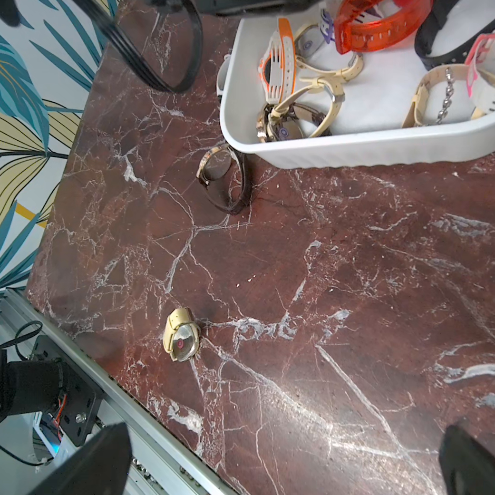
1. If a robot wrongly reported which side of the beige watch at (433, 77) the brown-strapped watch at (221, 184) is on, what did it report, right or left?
right
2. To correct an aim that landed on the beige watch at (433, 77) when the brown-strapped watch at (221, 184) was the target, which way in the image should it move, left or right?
left
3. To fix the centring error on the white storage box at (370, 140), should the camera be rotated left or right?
right
